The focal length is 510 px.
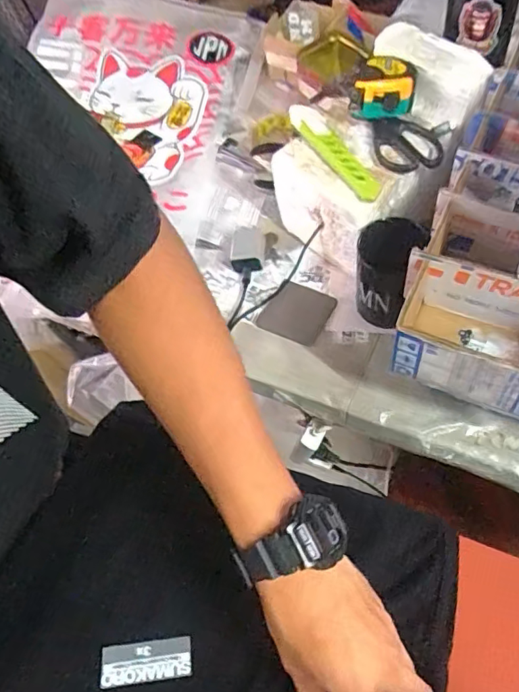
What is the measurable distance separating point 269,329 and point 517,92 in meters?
0.386

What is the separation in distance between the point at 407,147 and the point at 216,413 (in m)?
0.456

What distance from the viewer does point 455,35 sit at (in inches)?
25.98

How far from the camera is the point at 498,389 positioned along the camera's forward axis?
439mm

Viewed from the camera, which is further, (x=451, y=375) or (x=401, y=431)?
(x=401, y=431)

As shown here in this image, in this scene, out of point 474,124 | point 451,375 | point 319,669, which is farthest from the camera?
point 474,124

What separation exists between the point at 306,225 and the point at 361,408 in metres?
0.252

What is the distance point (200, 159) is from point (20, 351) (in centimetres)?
57.6

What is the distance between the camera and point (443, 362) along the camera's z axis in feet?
1.485

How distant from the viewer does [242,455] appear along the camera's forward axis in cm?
29.8

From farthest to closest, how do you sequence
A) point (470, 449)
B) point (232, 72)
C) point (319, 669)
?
point (232, 72)
point (470, 449)
point (319, 669)

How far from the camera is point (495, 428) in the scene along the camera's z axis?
53.4cm

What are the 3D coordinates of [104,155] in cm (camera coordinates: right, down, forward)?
(-7.7, -9.4, 32.0)

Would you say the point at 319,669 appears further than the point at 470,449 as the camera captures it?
No

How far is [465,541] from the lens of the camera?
0.362 meters

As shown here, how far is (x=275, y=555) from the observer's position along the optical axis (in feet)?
0.902

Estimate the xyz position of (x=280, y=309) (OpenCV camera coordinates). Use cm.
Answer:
(3.4, -3.6, 66.7)

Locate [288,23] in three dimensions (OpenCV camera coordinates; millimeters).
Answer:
(60, -464, 898)

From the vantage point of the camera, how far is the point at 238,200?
0.795m

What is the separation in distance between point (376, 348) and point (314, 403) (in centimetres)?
10.1

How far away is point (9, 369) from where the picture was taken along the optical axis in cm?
34.5

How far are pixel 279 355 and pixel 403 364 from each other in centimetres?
18.8

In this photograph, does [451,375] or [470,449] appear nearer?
[451,375]
